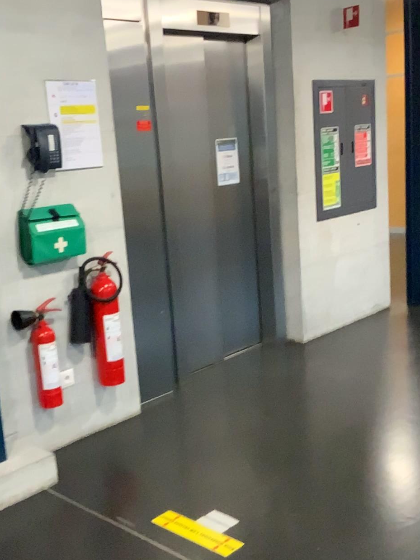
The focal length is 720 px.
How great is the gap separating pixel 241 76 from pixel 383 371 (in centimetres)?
213

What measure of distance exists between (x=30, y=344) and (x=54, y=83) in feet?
4.09

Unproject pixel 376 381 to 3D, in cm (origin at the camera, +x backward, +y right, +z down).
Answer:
(-420, 96, 58)

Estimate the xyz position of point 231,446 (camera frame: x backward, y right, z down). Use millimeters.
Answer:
(-3503, 101, 803)

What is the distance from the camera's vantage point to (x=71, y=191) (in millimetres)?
3557

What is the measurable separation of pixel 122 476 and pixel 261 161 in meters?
2.55

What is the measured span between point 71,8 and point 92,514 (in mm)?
2330

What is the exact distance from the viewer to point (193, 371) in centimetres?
462

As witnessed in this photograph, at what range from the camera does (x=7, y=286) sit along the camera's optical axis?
10.9 ft

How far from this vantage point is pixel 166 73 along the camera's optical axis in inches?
166

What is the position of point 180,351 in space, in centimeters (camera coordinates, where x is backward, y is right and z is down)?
(-457, -19, 45)

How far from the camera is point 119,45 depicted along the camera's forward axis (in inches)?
150

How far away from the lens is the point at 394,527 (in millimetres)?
2696

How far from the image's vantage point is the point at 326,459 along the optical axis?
3.28m

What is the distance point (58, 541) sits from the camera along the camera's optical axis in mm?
2745

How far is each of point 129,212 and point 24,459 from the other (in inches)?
54.9

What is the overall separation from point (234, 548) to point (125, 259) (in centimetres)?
172

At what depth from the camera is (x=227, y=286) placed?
16.3 ft
